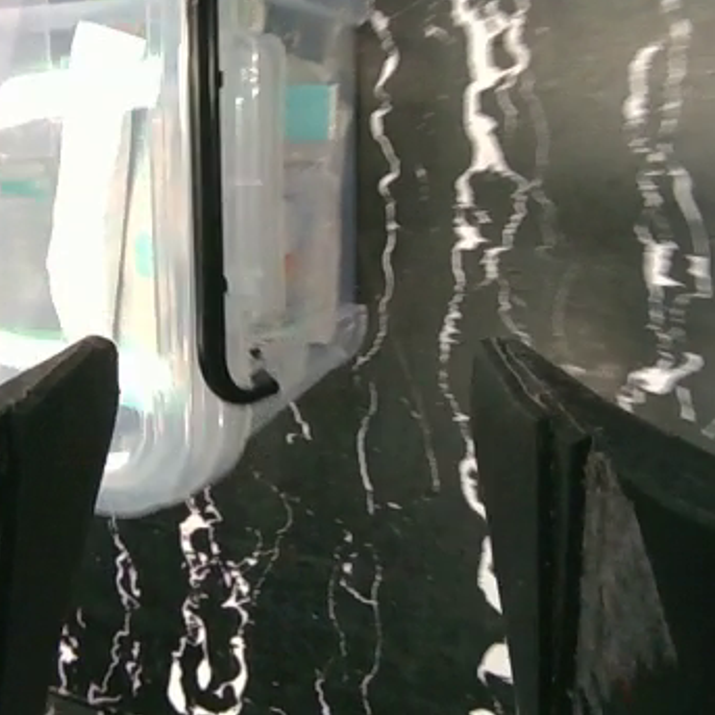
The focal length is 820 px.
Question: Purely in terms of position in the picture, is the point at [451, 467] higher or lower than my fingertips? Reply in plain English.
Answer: The point at [451, 467] is lower in the picture.

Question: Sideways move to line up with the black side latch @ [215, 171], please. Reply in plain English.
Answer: Relative to the jaws, the side-to-side position of the black side latch @ [215, 171] is 1.8 centimetres left.

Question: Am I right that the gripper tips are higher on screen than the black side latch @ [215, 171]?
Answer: No.

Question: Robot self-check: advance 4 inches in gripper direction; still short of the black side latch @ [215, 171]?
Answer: no

